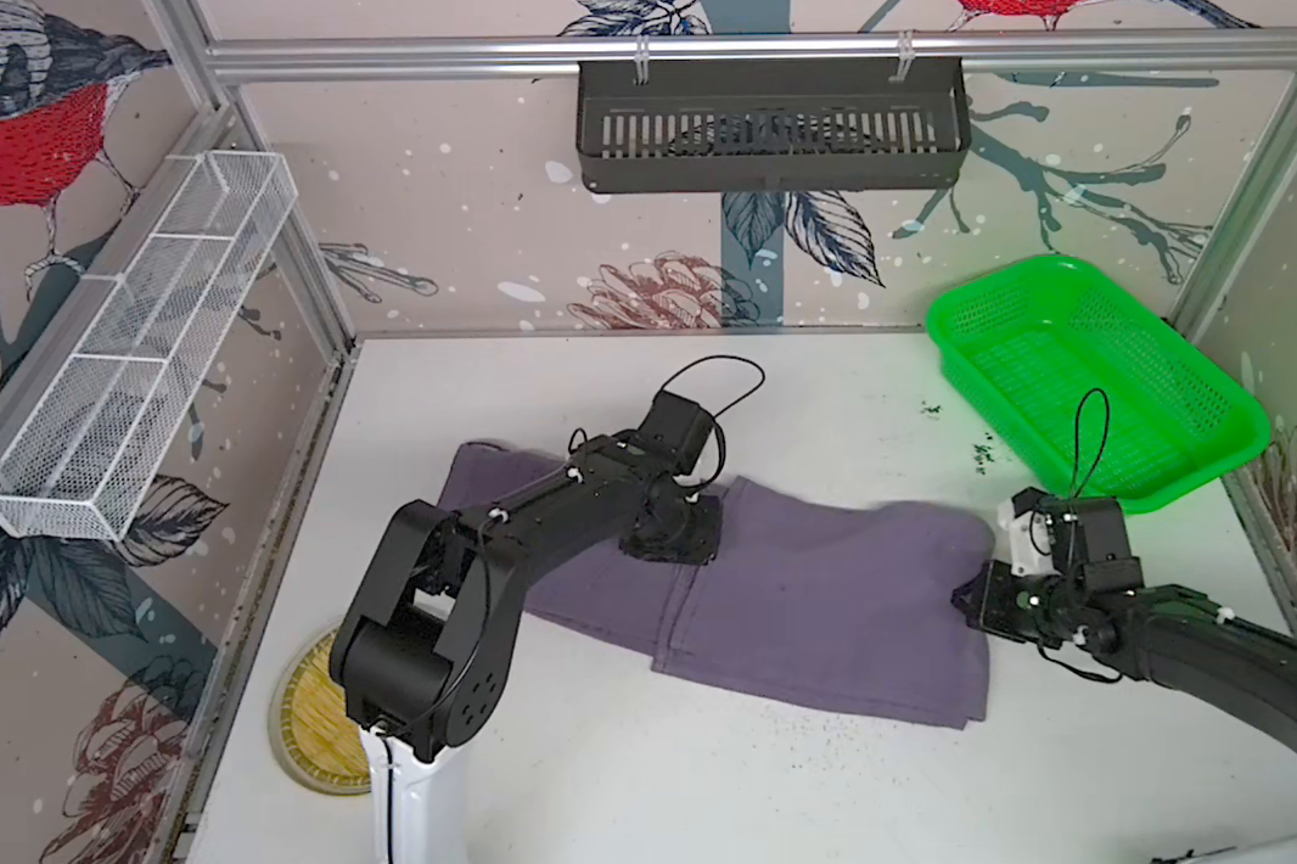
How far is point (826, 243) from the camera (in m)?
1.20
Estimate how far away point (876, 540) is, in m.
0.97
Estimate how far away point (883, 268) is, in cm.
123.4
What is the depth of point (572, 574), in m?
0.97
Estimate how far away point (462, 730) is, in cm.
54.1
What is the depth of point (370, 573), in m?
0.55
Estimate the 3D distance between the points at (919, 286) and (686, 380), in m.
0.53
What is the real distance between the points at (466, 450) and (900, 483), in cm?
53.1
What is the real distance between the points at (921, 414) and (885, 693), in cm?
39.7
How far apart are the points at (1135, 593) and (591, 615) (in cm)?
53.8
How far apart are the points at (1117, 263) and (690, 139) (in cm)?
60.9
